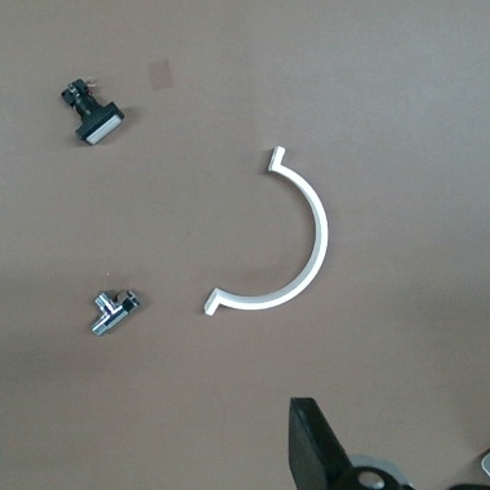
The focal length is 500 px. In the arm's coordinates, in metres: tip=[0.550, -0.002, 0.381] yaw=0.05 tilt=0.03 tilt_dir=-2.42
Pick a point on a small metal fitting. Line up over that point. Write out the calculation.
Small metal fitting: at (116, 308)
Spot straight below the gripper: (176, 242)
Offset right in the image ≈ -0.066 m
Offset up in the image ≈ -0.069 m
Image right, in the arm's axes = (cos(yaw), sin(yaw)) = (cos(0.05), sin(0.05)) = (0.999, 0.050)
Image up, in the arm's axes = (-sin(yaw), cos(yaw)) = (-0.050, 0.999)
Move = offset right × image right + offset up × image up = -0.066 × (0.999, 0.050) + (-0.069) × (-0.050, 0.999) = (-0.062, -0.072) m
Goal = tip + move = (0.550, -0.002) + (-0.062, -0.072) = (0.488, -0.074) m
Distance to move = √((-0.062)² + (-0.072)²) = 0.095 m
Lined up already (within 0.02 m)? 0.095 ≥ 0.02, so no
